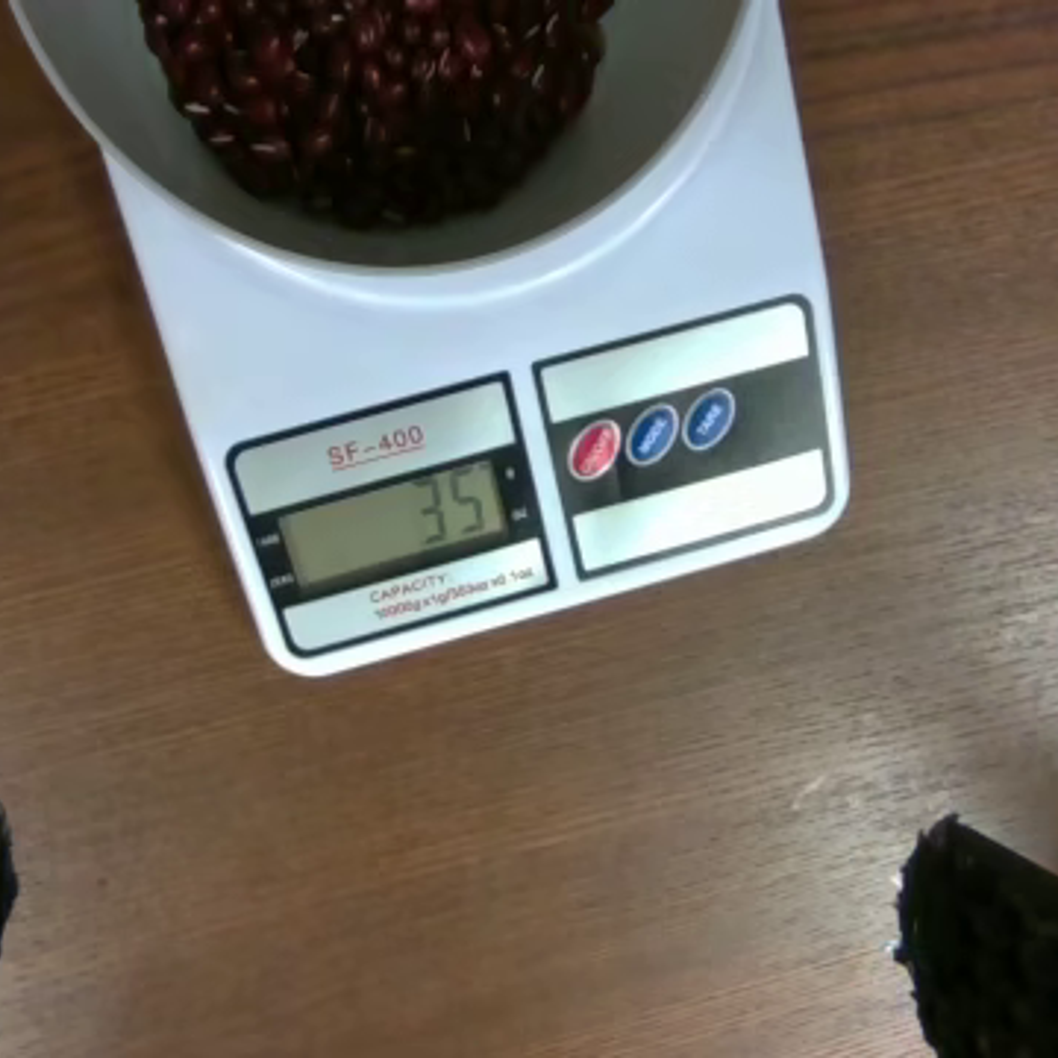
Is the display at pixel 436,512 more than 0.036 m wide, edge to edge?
no

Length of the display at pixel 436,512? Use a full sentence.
In real life, the display at pixel 436,512 is about 0.051 m long.

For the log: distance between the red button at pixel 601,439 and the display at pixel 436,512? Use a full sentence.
From the red button at pixel 601,439 to the display at pixel 436,512 it is 0.043 m.

